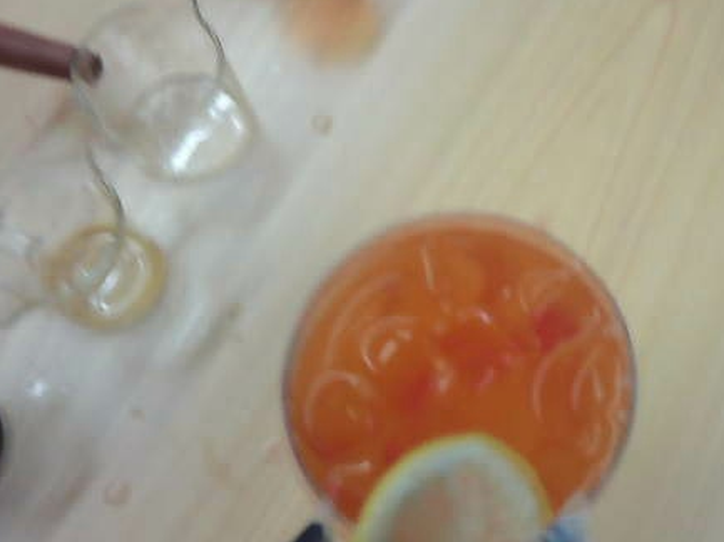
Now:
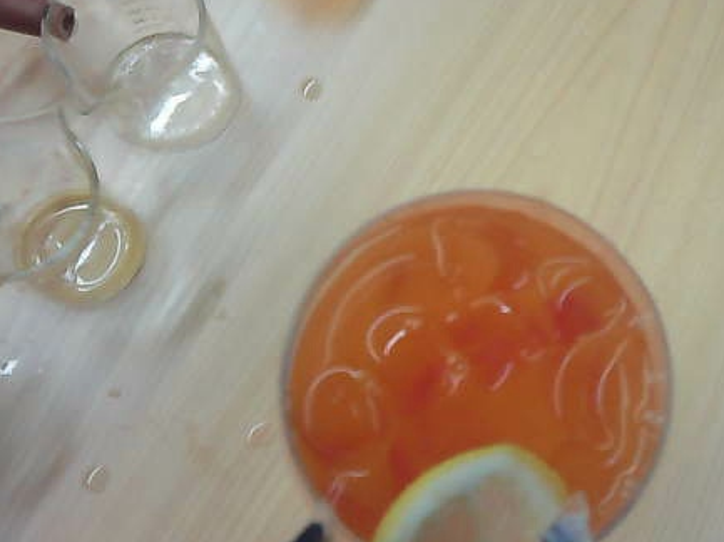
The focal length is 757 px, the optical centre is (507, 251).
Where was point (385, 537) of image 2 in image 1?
[370, 512]
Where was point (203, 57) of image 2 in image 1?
[221, 97]
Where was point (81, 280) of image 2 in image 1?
[105, 306]
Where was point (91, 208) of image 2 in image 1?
[116, 238]
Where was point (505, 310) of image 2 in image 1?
[489, 320]
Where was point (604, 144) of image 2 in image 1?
[601, 171]
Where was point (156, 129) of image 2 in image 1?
[177, 164]
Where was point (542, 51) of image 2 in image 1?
[541, 83]
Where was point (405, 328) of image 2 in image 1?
[397, 338]
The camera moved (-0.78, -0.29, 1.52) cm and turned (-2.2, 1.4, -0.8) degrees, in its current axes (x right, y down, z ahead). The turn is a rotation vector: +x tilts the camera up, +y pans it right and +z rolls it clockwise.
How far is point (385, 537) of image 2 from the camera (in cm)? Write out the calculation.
In image 1: (370, 512)
Lens distortion: small
Without the rotation = (370, 512) rotated by (2.2, -1.4, 0.8) degrees = (349, 479)
Shift in y = 479 - 537 = -58 px
Pixels from centre = 479 - 251 = 228 px
Depth = (focal length * move down - pixels from centre * move ahead) / shift = (757 * (-0.29) - 228 * 1.52) / (-58) = (-219.53 - 346.56) / (-58) = -566.09 / (-58) = 9.8 cm
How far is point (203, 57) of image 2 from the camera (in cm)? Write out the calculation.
In image 1: (221, 97)
Lens distortion: small
Without the rotation = (221, 97) rotated by (2.2, -1.4, 0.8) degrees = (199, 61)
Shift in x = 199 - 203 = -4 px, too small to triangulate
Depth by eye ≈ 35.0 cm
